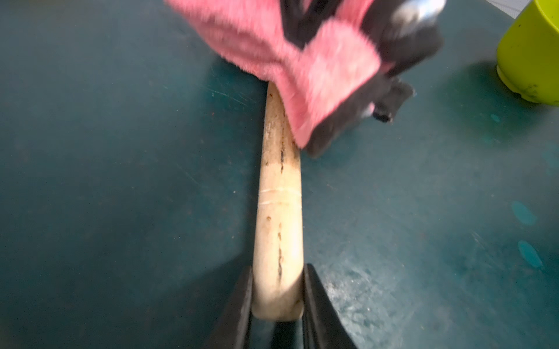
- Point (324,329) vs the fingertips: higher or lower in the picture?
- lower
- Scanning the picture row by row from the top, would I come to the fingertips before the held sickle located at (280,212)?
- no
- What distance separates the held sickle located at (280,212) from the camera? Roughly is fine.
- 89 mm
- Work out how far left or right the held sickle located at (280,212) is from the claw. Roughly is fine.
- right by 1 mm
